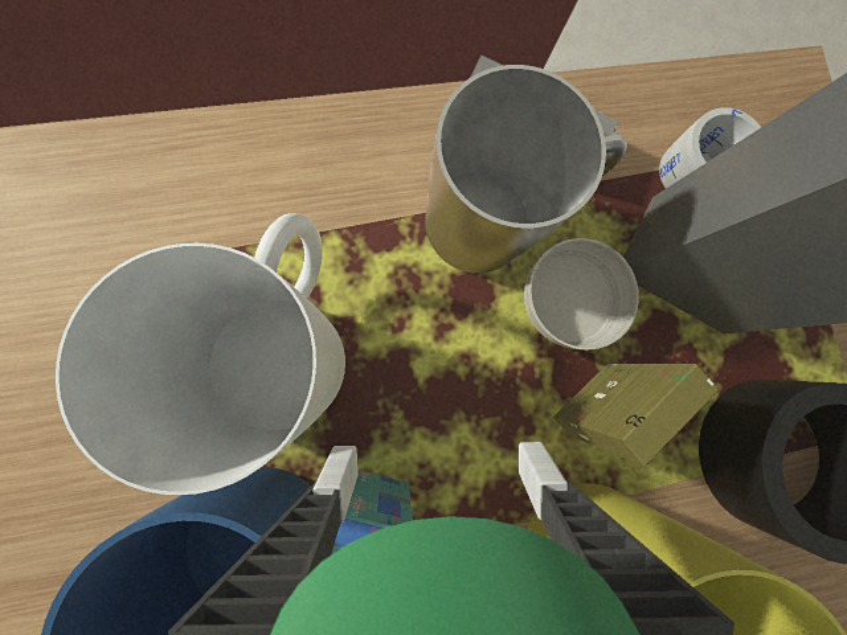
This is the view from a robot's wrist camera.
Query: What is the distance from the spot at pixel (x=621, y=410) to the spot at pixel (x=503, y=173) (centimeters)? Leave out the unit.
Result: 17
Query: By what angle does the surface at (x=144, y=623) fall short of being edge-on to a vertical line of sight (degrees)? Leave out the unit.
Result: 4
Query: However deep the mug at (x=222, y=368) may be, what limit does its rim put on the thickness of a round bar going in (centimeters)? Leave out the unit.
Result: 9
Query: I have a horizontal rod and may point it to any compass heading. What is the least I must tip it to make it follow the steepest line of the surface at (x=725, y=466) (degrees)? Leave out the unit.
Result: 90
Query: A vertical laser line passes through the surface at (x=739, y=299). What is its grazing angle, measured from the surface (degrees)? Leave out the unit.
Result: 0
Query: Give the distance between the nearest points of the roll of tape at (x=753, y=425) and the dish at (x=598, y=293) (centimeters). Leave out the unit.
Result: 9
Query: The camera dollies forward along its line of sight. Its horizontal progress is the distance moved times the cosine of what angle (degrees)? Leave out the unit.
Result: 82
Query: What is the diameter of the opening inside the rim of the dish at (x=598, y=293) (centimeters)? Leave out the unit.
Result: 7
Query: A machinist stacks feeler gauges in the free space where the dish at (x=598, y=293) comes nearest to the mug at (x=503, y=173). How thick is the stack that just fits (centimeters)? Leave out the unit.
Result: 1
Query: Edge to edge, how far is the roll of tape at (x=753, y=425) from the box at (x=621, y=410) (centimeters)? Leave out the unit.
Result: 6
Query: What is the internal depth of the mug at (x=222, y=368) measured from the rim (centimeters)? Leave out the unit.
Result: 11
